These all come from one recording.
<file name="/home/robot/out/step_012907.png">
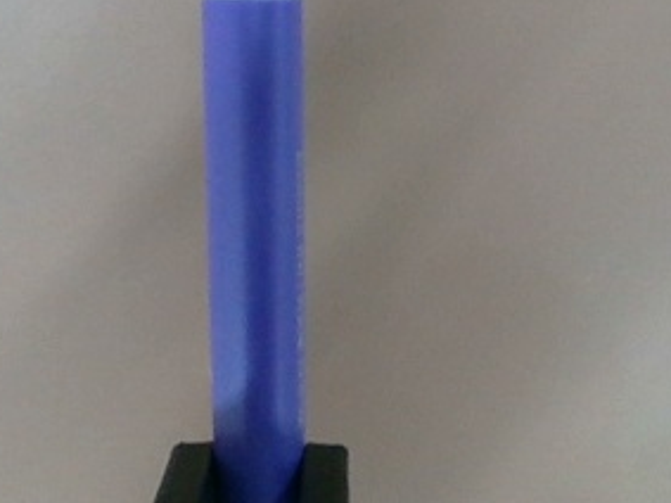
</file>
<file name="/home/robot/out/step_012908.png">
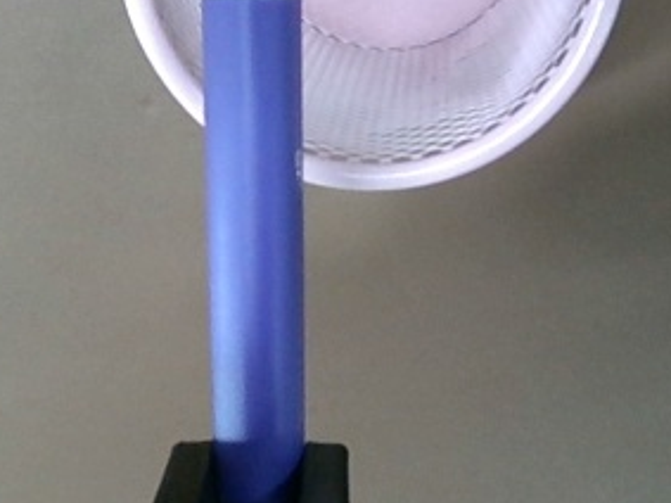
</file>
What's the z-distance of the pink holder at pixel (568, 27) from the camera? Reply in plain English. The camera is separated from the pink holder at pixel (568, 27) by 0.167 m.
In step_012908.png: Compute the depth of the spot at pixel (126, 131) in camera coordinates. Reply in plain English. Looking through the camera, the spot at pixel (126, 131) is about 0.280 m away.
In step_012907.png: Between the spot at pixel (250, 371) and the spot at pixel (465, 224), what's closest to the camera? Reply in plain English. In the comparison between the spot at pixel (250, 371) and the spot at pixel (465, 224), the closer to the camera is the spot at pixel (250, 371).
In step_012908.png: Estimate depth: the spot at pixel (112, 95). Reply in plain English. The photo places the spot at pixel (112, 95) at a depth of 0.275 m.
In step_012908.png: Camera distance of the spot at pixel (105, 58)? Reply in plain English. The estimated depth of the spot at pixel (105, 58) from the camera is 0.270 m.
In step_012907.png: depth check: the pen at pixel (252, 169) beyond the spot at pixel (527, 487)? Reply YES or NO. NO
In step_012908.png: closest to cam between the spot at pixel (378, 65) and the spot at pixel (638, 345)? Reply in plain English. Looking at the spot at pixel (378, 65) and the spot at pixel (638, 345), what sits nearer the lens is the spot at pixel (378, 65).
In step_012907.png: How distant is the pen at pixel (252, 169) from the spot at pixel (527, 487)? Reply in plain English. The Euclidean distance from the spot at pixel (527, 487) to the pen at pixel (252, 169) measures 0.421 m.
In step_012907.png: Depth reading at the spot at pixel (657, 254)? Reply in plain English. The z-distance from the camera to the spot at pixel (657, 254) is 0.478 m.
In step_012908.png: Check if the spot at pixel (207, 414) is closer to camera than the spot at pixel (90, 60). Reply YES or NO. NO
